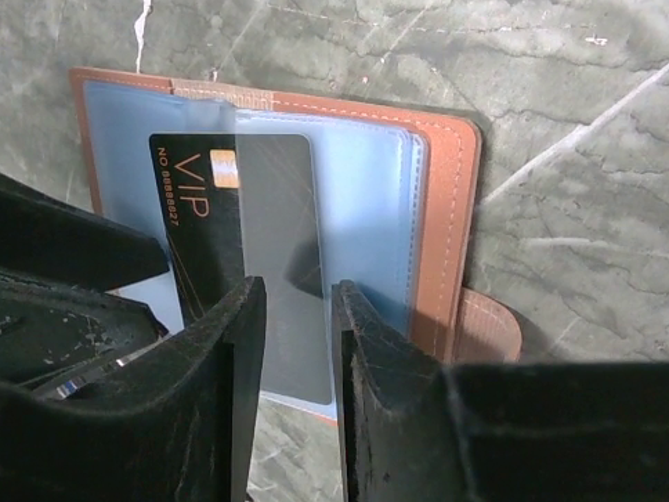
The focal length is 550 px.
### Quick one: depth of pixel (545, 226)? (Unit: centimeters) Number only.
11.7

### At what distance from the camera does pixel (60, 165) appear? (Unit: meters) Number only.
0.238

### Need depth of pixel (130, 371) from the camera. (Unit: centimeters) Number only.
8.6

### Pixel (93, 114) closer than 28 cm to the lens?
Yes

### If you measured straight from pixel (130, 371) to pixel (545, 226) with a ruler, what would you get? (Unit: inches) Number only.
3.4

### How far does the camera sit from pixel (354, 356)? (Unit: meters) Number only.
0.095

